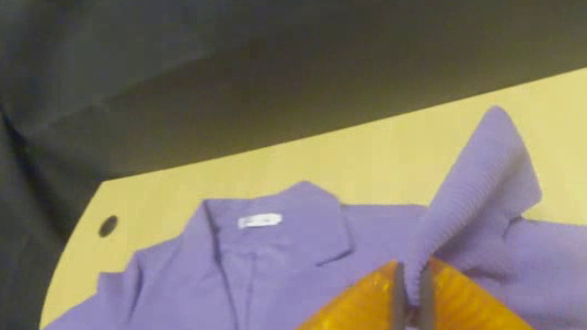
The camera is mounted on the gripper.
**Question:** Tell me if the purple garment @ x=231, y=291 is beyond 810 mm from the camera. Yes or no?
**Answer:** no

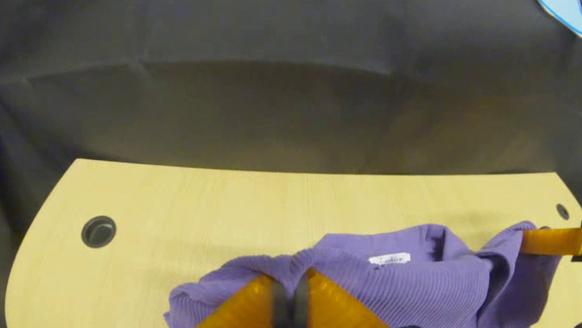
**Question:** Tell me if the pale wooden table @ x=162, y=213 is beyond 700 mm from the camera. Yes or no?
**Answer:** no

